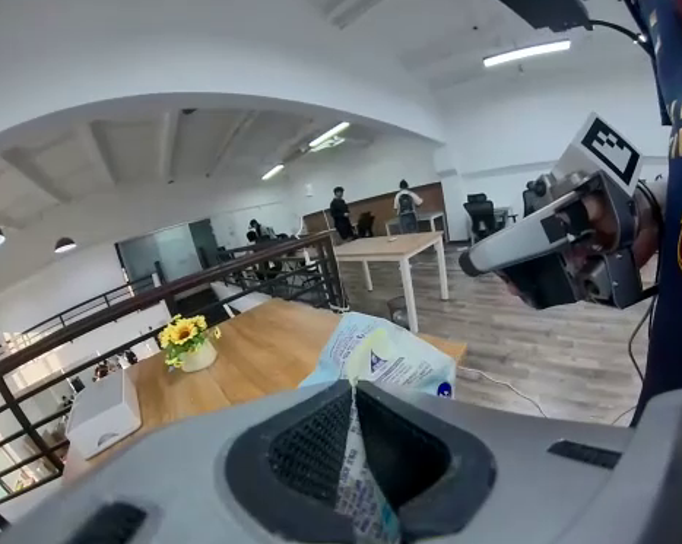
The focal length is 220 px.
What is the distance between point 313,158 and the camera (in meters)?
5.792

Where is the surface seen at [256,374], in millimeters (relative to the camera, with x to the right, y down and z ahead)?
(-235, 282, 558)

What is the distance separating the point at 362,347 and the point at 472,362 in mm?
1565

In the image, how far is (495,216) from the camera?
320.1cm

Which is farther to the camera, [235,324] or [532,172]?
[532,172]

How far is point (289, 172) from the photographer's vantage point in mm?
6451

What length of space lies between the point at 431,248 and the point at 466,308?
2.564 metres

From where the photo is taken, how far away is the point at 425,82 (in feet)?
10.001

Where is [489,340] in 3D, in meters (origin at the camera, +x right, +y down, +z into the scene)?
(1.122, 0.520, 1.425)

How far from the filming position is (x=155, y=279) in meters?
4.551

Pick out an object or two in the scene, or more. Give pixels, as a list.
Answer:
- packet (386, 356)

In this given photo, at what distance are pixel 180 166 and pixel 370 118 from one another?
4.838 metres

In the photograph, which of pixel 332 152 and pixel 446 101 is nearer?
pixel 446 101

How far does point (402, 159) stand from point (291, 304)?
14.672 feet

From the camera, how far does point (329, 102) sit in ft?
5.821

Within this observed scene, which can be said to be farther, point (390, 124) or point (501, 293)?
point (390, 124)

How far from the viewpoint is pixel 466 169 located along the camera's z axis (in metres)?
3.595

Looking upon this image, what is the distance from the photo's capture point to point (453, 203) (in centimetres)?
404.8
